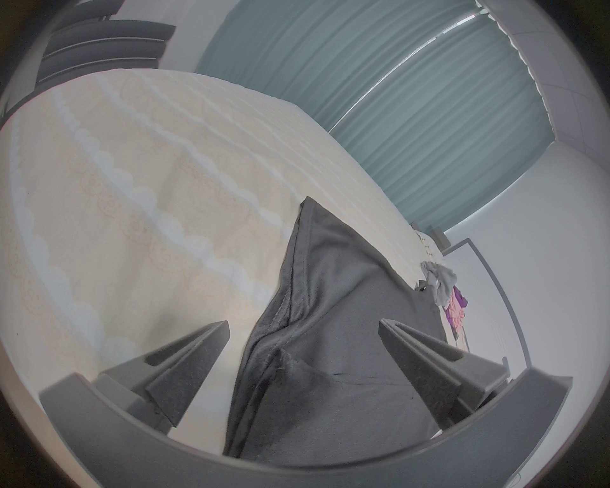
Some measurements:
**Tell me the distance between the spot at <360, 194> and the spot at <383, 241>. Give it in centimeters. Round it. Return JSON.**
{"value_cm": 20}

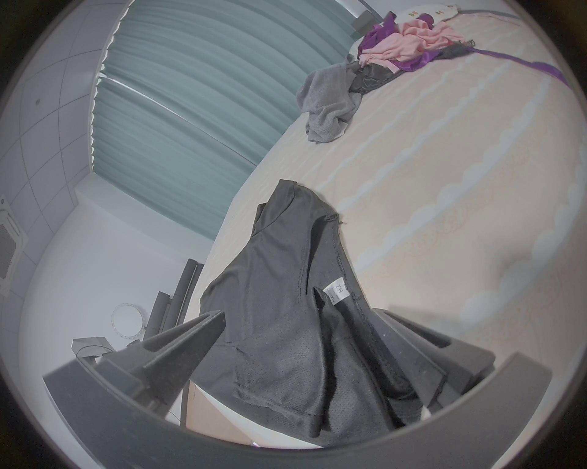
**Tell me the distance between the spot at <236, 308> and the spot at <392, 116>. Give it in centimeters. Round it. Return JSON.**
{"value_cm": 41}

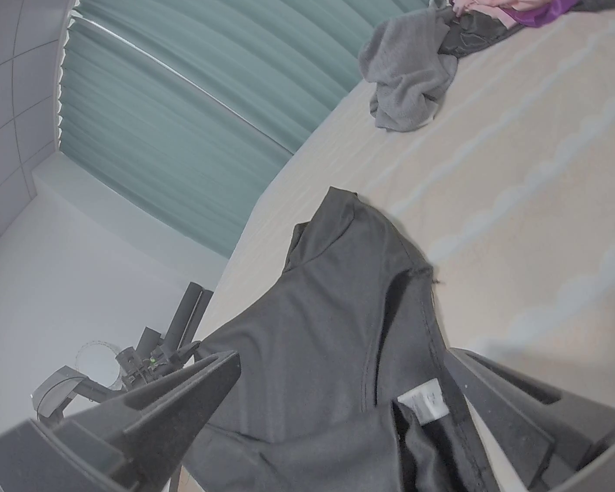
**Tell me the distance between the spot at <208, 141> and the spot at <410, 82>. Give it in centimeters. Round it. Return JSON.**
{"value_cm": 187}

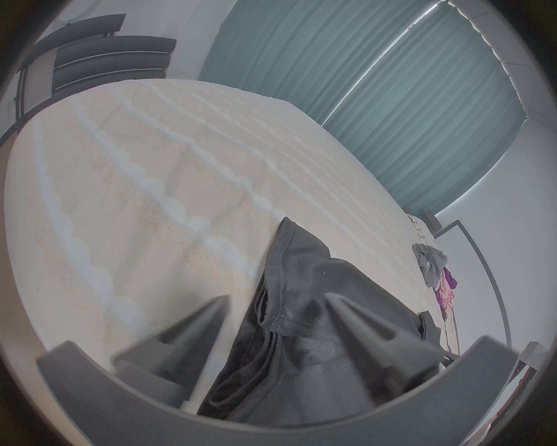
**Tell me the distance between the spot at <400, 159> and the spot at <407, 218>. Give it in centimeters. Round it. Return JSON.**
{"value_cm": 66}

